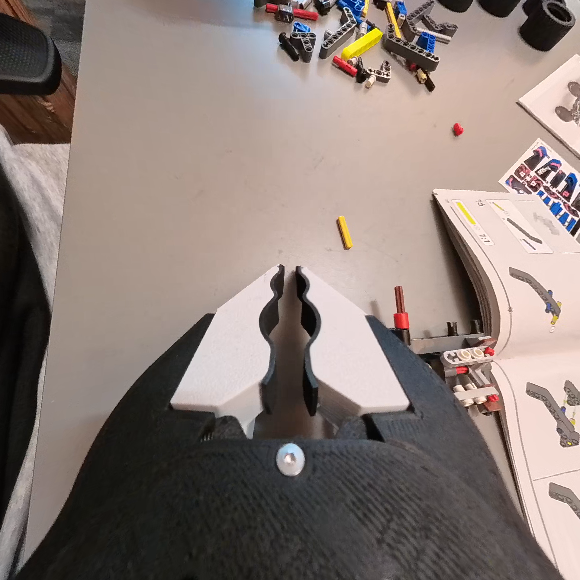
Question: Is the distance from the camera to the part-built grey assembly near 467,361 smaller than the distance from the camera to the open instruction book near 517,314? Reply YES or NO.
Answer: YES

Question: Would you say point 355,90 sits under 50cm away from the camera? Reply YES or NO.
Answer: YES

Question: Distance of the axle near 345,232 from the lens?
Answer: 16.6cm

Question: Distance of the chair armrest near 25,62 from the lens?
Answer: 21.1cm

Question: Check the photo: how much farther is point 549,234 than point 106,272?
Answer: 4.8cm

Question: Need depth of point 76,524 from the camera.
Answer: 4.4cm

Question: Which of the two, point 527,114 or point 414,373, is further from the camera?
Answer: Point 527,114

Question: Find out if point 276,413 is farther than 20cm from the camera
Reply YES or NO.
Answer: NO

